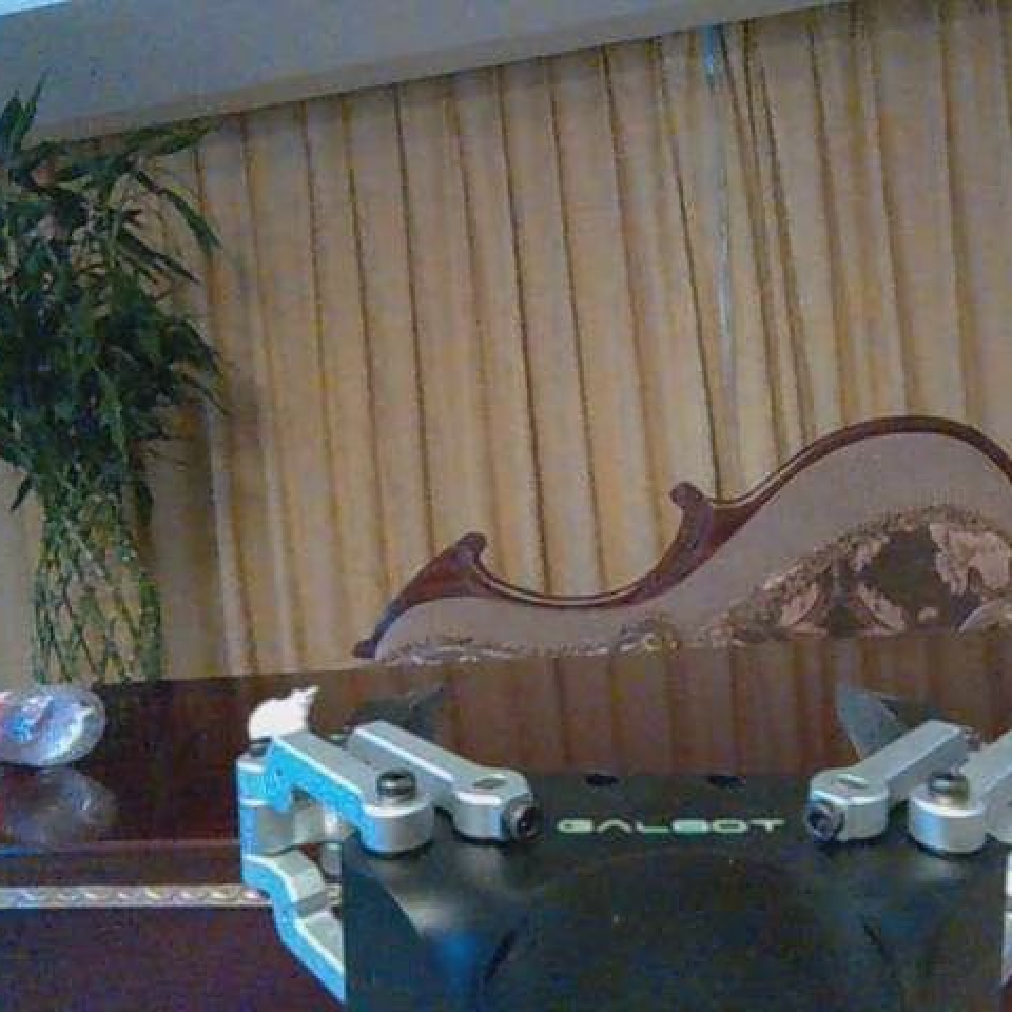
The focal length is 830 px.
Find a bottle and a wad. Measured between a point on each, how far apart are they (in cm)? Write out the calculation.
Bottle: at (32, 726), depth: about 64.8 cm
Wad: at (285, 713), depth: about 63.1 cm
Offset across the image: about 20.9 cm
Depth offset = 64.8 - 63.1 = 1.7 cm
Straight-line distance = sqrt(offset across the image^2 + depth offset^2) = sqrt(20.9^2 + 1.7^2) = 21.0 cm
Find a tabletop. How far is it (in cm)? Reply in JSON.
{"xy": [781, 688], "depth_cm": 68.3}
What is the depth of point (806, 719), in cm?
59.8
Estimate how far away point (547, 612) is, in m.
2.084
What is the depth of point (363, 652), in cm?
215.0
